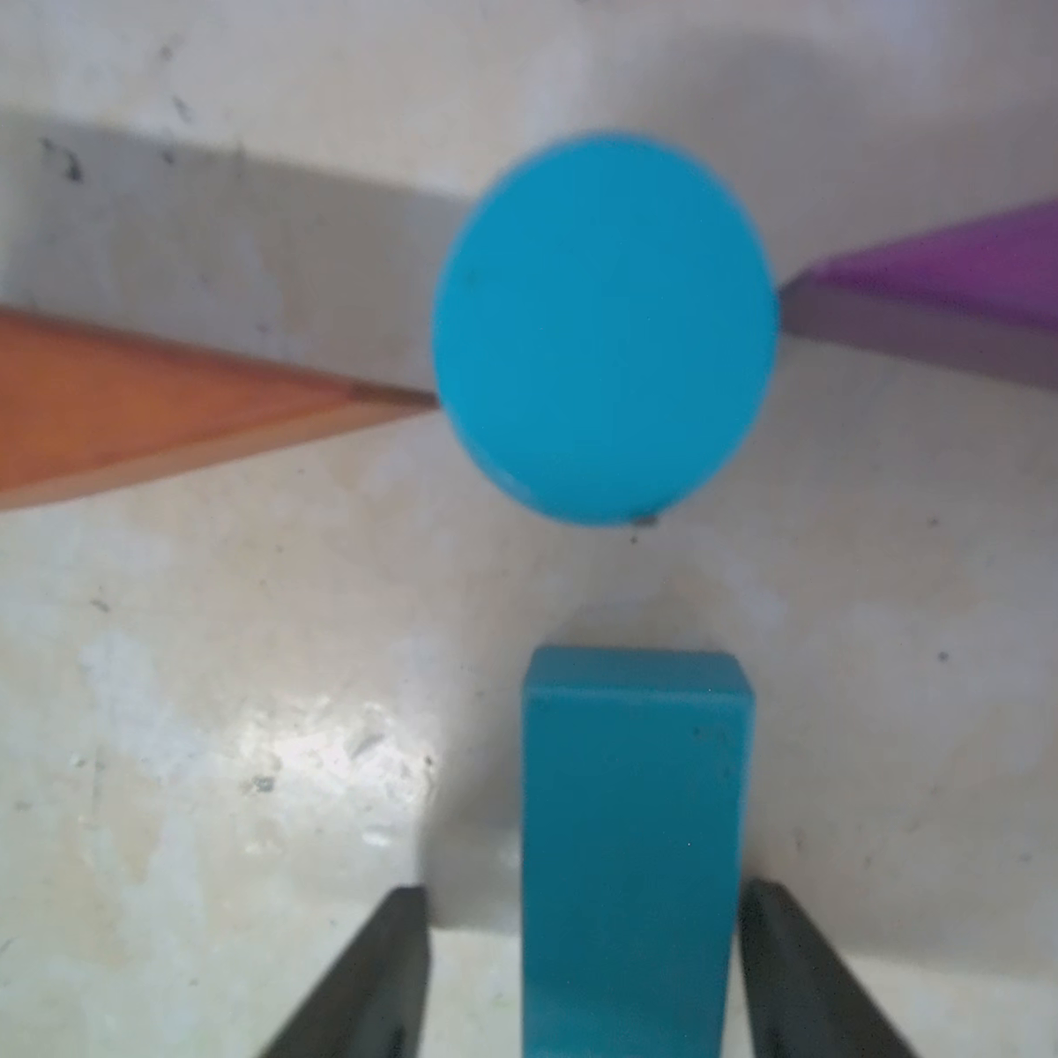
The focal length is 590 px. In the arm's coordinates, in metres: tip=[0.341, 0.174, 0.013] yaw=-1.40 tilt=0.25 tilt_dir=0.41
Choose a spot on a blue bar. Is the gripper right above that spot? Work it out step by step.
Blue bar: pixel (634, 826)
Going straight down, the gripper lands at: (594, 900)
Error right in the image ~ 0.006 m
Error up in the image ~ 0.022 m
Image right, in the arm's axes = (cos(yaw), sin(yaw)) = (cos(-1.40), sin(-1.40)) = (0.170, -0.985)
Image up, in the arm's axes = (-sin(yaw), cos(yaw)) = (0.985, 0.170)
Move = error right * image right + error up * image up = 0.006 * (0.170, -0.985) + 0.022 * (0.985, 0.170) = (0.023, -0.002) m
New position = tip + move = (0.341, 0.174) + (0.023, -0.002) = (0.364, 0.172) m
Length of the move = sqrt(0.023**2 + (-0.002)**2) = 0.023 m
Lined up (within 0.02 m)? 0.023 >= 0.02, so no
